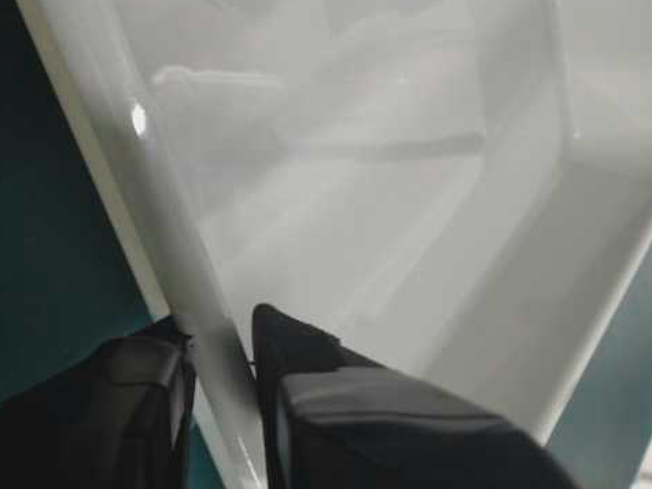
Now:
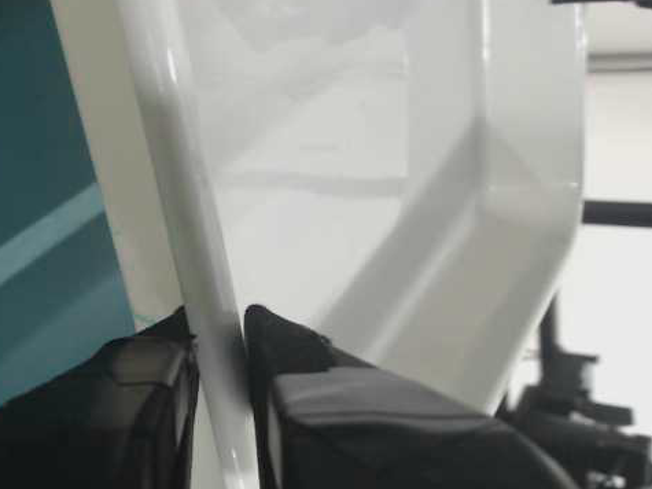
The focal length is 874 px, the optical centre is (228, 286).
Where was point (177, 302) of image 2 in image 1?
moved
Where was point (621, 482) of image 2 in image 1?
out of view
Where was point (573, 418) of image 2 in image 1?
out of view
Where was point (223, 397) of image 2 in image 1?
moved
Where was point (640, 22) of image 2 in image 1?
out of view
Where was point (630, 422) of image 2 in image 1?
out of view
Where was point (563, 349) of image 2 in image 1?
out of view
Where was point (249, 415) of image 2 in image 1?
moved
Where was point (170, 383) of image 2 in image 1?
on the gripper
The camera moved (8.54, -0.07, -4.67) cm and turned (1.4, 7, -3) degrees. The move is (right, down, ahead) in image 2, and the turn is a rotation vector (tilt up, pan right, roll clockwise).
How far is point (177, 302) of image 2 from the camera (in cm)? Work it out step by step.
Same point in image 1: it moved, so can't triangulate
Depth ≈ 15.4 cm
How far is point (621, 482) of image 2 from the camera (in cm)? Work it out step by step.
Same point in image 1: out of view, so can't triangulate
Depth ≈ 79.2 cm
